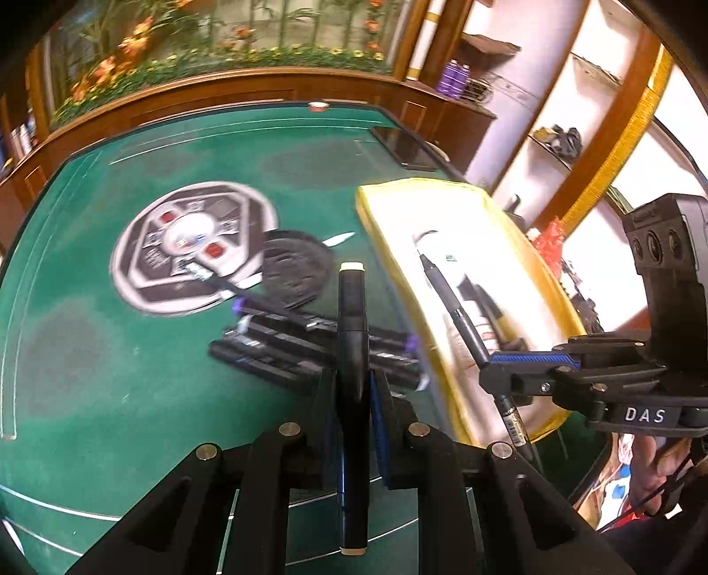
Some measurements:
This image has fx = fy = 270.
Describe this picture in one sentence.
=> A black gripper holds a dark pen-like object over a green table with scattered black items and a pale tray, while another black arm is at the right.
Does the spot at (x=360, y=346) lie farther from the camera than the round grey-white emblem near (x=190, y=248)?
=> no
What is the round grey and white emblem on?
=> The green table.
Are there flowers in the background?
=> Yes, there are orange flowers in the background.
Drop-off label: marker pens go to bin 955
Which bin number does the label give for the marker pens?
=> Bin 955
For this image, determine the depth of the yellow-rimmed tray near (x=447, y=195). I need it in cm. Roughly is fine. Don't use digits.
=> thirty-two centimetres
